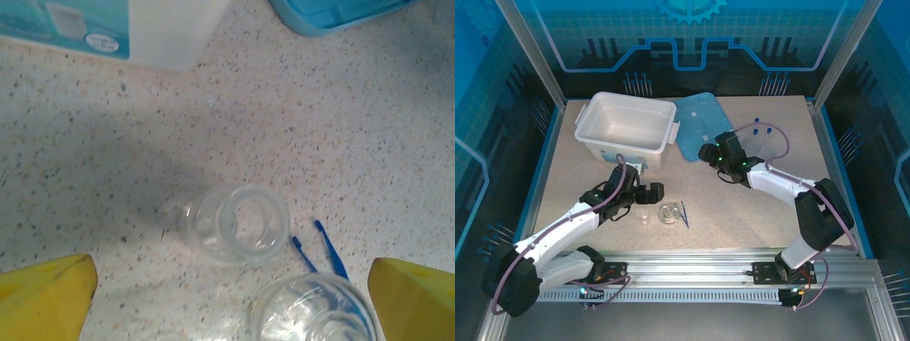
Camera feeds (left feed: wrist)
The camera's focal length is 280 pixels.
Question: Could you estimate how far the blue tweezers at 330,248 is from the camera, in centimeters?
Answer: approx. 21.7 centimeters

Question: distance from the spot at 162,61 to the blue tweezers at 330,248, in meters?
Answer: approx. 0.187 meters

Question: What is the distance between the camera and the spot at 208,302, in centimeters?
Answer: approx. 18.6 centimeters

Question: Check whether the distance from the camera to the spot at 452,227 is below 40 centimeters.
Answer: yes

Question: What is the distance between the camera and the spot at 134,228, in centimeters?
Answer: approx. 18.0 centimeters

